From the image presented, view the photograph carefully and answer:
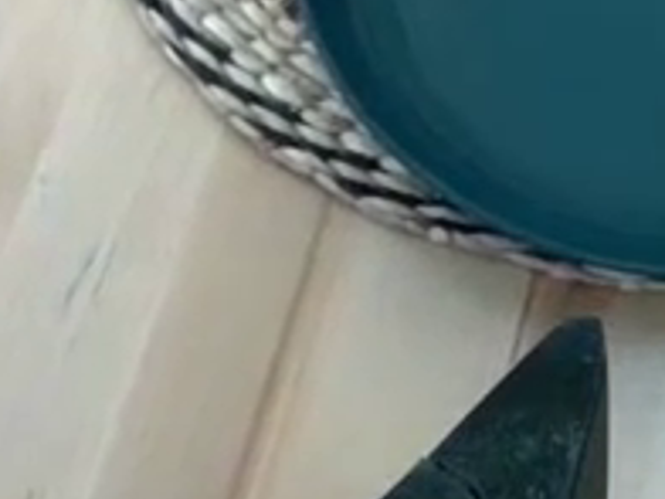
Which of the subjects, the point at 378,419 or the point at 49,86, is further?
the point at 49,86

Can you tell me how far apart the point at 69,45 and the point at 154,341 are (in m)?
0.087

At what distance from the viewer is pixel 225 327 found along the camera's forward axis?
11.02 inches

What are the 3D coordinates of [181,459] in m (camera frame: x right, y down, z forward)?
(-0.034, 0.049, 0.272)

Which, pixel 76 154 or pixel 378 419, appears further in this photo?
pixel 76 154

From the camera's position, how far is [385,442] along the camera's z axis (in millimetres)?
264

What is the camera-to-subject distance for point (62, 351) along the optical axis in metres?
0.285

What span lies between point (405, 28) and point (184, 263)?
0.262 ft

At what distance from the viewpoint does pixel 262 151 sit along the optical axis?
29.2cm

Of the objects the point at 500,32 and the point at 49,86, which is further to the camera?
the point at 49,86

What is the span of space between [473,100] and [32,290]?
4.66 inches

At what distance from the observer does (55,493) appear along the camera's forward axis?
0.275 m

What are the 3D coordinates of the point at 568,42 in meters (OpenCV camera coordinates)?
(0.060, -0.053, 0.272)

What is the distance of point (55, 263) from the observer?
0.960 ft

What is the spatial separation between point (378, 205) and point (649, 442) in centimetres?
8.8

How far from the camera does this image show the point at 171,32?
302mm

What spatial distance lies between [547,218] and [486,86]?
0.041 meters

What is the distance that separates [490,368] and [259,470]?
0.058 meters

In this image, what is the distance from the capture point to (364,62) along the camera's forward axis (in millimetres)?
268

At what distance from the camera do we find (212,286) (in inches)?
11.16

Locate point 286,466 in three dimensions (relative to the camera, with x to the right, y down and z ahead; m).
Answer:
(-0.009, 0.050, 0.267)
